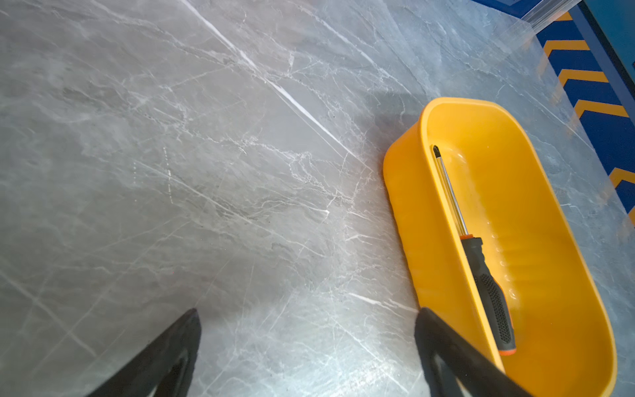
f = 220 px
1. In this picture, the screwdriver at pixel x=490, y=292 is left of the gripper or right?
right
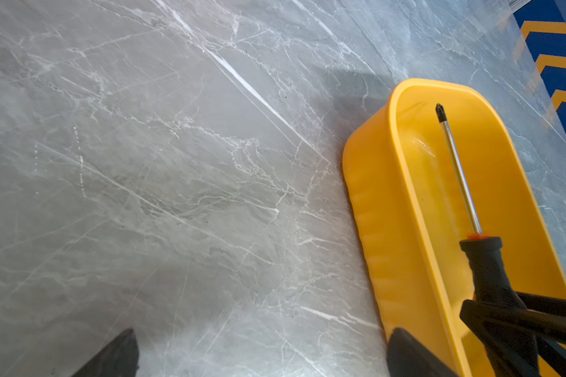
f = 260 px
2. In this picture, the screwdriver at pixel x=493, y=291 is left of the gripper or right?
right
